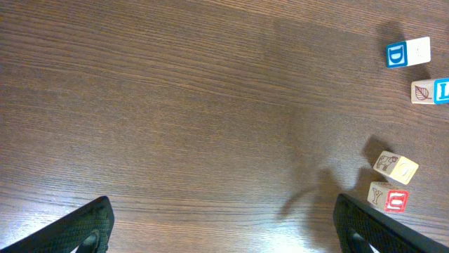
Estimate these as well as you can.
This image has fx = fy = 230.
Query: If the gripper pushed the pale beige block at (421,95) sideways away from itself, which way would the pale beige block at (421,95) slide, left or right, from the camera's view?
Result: right
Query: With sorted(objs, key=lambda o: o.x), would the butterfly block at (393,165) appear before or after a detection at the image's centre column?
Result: after
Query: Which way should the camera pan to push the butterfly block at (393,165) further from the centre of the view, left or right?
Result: left
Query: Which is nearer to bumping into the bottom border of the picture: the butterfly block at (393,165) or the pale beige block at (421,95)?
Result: the butterfly block
